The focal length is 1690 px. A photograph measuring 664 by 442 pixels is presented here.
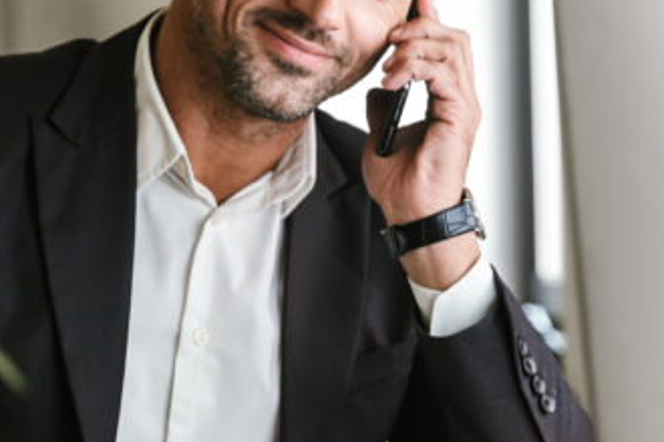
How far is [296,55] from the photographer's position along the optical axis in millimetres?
1572

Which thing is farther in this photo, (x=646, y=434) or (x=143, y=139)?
(x=143, y=139)

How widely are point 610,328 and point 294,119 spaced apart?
87 cm

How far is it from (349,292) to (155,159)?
0.72 feet

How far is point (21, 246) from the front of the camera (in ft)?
4.80

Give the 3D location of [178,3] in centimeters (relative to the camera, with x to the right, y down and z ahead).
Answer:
(-15, -21, 167)

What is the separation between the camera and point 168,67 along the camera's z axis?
5.44ft

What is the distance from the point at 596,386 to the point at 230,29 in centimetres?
91

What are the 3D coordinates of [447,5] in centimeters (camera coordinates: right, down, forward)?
(18, -34, 268)

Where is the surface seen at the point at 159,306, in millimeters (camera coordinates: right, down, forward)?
(-157, 78, 1549)

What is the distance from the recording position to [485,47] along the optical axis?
270 cm

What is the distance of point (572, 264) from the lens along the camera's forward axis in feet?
2.50

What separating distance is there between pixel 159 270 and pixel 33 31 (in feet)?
6.07

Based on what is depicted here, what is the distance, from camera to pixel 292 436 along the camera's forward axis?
1.49 meters

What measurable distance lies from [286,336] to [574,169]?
777mm

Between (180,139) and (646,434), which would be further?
(180,139)

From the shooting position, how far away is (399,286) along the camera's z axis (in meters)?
1.57

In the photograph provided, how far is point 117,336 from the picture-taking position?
1435 millimetres

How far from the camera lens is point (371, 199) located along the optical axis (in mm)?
1601

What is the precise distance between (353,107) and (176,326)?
1.09 m

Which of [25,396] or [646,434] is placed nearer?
[646,434]
